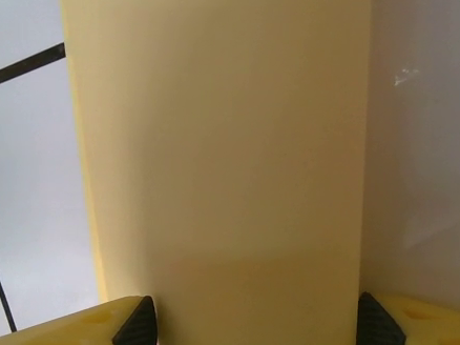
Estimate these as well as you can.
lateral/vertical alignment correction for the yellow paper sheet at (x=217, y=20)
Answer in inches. Roughly 0.3 inches left and 2.4 inches up.
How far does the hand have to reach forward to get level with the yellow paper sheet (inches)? Estimated 0.8 inches.
